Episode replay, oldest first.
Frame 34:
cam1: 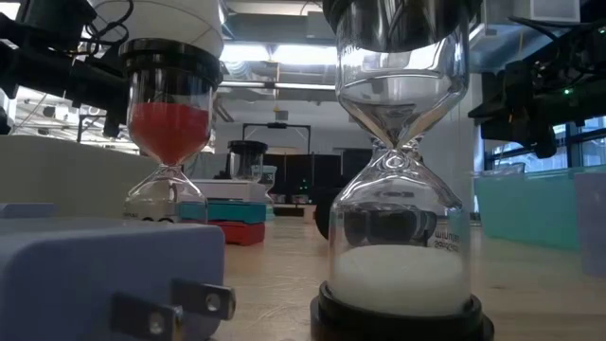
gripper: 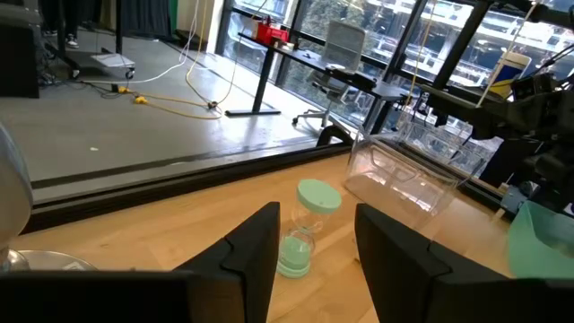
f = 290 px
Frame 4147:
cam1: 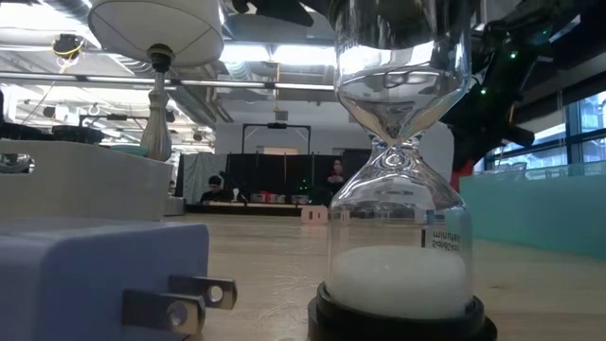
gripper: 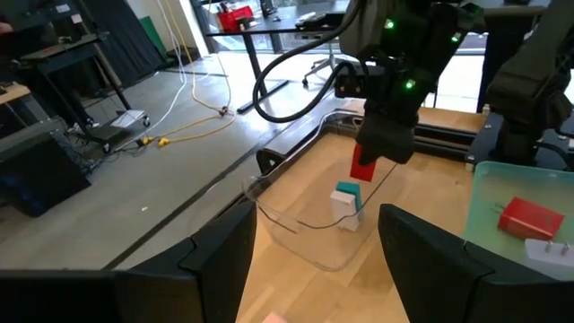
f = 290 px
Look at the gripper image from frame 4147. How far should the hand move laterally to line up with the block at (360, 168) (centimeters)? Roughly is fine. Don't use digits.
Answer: Right: nine centimetres
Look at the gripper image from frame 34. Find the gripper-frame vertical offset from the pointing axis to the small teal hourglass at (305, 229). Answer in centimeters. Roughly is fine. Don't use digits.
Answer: Down: ten centimetres
